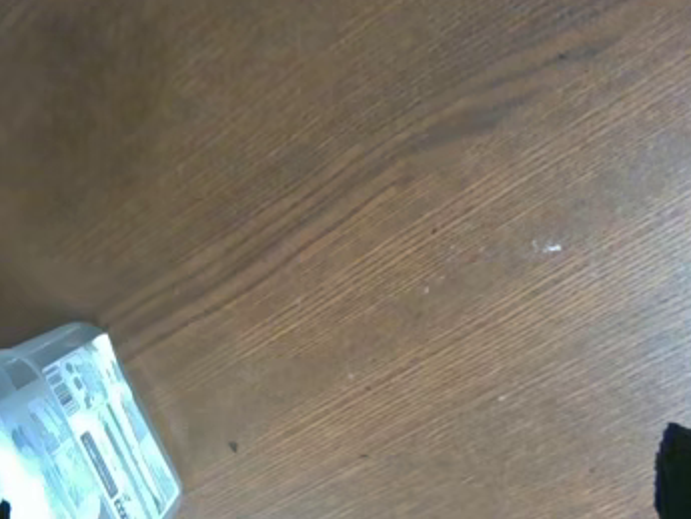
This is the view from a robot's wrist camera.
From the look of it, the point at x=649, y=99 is 275 mm from the camera.
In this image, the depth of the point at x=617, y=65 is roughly 274 mm.
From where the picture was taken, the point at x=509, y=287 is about 298 mm away.
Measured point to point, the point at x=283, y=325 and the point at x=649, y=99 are 189 mm apart.
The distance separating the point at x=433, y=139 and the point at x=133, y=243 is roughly 155 mm.
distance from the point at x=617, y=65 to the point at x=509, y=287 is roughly 104 mm
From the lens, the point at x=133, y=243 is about 320 mm away.
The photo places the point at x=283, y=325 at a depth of 316 mm.
